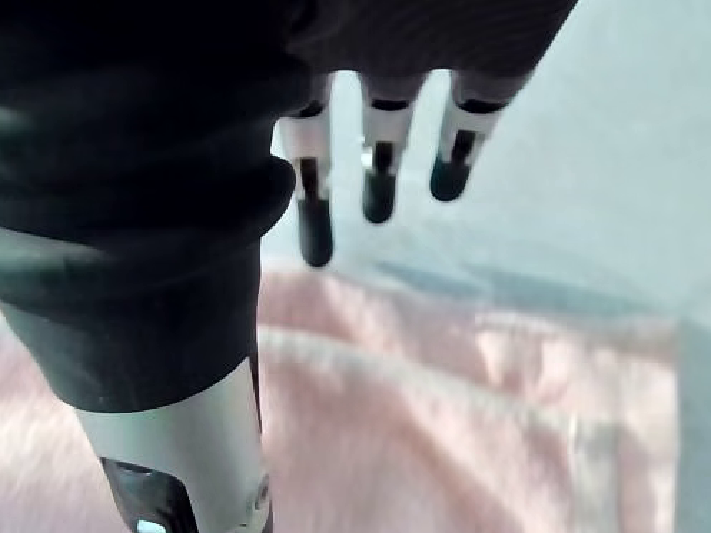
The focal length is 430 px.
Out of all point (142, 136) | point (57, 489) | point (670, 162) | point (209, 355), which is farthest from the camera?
point (670, 162)

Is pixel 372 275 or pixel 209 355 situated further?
pixel 372 275

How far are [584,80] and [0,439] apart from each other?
0.893 feet

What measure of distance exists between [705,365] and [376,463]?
0.473ft

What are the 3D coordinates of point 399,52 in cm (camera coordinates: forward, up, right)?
(7.4, 3.7, 0.8)

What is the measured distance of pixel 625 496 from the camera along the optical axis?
166mm

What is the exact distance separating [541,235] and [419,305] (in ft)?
0.199

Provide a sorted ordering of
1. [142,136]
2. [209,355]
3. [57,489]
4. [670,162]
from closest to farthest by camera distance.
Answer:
1. [142,136]
2. [209,355]
3. [57,489]
4. [670,162]

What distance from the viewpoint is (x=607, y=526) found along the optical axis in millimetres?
164

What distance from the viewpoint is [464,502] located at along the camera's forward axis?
161mm

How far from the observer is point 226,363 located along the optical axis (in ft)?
0.229

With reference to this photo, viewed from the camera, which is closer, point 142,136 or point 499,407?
point 142,136

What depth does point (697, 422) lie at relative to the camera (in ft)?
0.565

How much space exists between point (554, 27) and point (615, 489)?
17.2cm

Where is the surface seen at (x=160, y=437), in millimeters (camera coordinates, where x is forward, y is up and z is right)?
(68, -26, -30)

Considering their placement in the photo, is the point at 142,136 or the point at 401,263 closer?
the point at 142,136

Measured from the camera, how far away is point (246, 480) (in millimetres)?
83

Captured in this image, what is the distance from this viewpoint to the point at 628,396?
0.172 meters

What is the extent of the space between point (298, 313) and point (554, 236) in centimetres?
11.1

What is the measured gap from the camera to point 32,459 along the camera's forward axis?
6.05 inches

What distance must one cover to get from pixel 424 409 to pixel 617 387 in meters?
0.081

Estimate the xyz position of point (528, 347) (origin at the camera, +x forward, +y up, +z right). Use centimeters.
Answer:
(17.2, -3.3, 7.0)

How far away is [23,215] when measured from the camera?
5.0 cm
